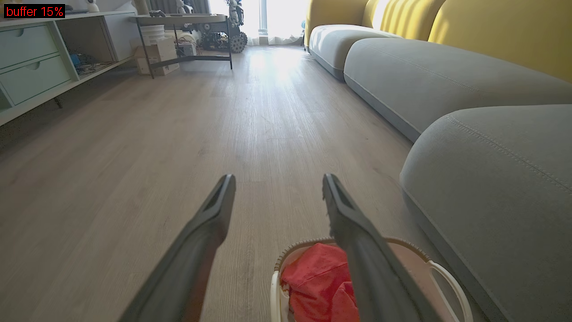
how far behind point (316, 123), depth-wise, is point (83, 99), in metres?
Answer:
0.326
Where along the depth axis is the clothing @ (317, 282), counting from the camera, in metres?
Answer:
0.370
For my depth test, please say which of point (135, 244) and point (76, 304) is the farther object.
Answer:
point (135, 244)
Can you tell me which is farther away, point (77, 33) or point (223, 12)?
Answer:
point (223, 12)
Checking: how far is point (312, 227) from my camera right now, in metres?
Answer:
0.645
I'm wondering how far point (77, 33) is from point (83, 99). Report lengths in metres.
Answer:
0.506
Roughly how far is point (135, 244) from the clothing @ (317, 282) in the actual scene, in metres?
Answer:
0.520
